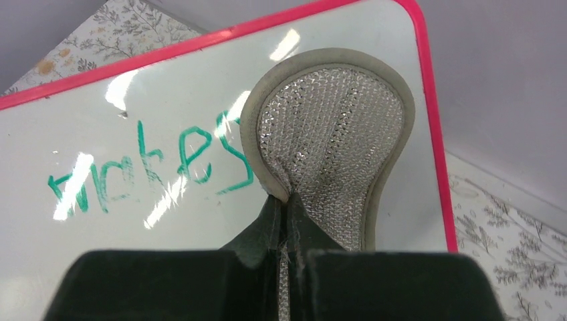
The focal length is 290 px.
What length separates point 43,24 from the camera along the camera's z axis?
1.650 feet

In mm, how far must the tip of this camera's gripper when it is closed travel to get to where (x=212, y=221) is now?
52

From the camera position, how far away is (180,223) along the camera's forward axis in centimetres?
17.0

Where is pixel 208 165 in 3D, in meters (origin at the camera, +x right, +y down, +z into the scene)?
(-0.044, 0.001, 0.165)

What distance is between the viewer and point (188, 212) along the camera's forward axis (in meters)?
0.169

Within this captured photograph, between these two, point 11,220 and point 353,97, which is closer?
point 353,97

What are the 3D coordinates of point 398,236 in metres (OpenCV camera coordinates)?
(0.077, 0.049, 0.196)

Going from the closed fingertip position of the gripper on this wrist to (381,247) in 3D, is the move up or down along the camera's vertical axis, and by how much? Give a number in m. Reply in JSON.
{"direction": "down", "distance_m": 0.039}

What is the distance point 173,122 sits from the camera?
156 mm

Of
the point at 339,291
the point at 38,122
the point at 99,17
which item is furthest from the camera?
the point at 99,17

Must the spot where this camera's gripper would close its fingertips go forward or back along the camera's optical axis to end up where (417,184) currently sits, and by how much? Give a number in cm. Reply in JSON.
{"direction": "forward", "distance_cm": 4.0}

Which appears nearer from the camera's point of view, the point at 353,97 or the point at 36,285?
the point at 353,97

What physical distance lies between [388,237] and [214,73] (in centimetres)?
15.1

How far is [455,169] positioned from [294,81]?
25.0cm

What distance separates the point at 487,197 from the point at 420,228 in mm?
131

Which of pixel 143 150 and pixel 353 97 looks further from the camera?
pixel 143 150

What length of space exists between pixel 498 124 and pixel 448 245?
114 mm

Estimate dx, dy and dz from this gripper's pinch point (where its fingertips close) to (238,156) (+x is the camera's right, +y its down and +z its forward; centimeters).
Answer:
(-2.7, -2.3, 1.7)

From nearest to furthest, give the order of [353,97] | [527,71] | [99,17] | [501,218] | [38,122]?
[353,97]
[38,122]
[527,71]
[501,218]
[99,17]

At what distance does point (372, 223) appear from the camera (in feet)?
0.476

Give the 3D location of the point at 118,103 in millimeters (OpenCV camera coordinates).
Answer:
(-87, -32, 150)

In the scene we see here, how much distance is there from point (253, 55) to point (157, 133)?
67 mm

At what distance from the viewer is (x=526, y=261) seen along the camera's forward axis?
0.827ft

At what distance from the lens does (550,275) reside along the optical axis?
0.246 metres

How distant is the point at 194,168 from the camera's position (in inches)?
6.44

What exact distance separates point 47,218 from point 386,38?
21.3 centimetres

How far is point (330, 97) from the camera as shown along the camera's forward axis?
0.121m
